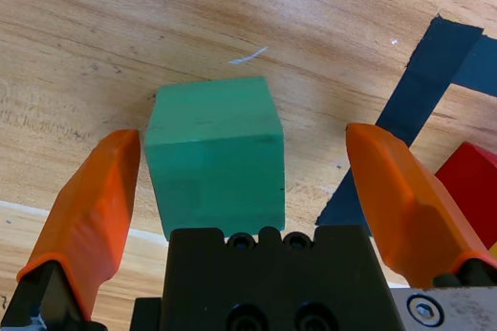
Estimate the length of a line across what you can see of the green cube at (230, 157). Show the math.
Actual size: about 3.9 cm
Opposite edges: (148, 165), (283, 152)
Size in the image = sqrt((283 - 148)^2 + (165 - 152)^2) = 136 px
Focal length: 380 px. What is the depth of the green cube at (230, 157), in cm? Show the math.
Distance from the camera = focal length * actual size / size in the image = 380 * 3.9 / 136 = 10.9 cm
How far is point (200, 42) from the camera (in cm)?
13.4
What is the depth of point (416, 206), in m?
0.100
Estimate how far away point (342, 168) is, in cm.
16.3
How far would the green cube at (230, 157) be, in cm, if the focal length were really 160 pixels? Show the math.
Distance from the camera = focal length * actual size / size in the image = 160 * 3.9 / 136 = 4.6 cm
